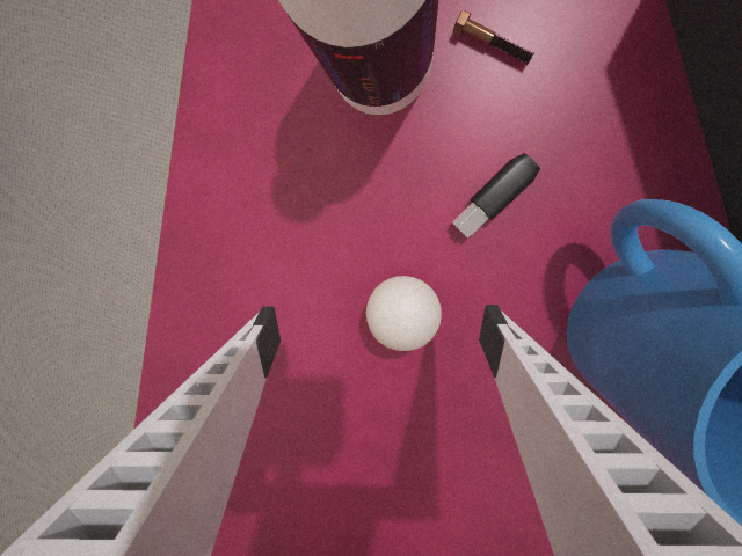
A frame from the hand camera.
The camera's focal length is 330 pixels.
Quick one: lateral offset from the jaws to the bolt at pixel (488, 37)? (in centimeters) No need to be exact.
5cm to the right.
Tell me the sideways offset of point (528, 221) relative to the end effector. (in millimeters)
About 81mm to the right.
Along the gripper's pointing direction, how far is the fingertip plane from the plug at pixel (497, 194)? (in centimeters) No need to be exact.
Close to 7cm.
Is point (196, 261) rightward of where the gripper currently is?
no
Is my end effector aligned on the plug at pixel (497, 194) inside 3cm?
no
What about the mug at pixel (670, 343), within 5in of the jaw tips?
yes
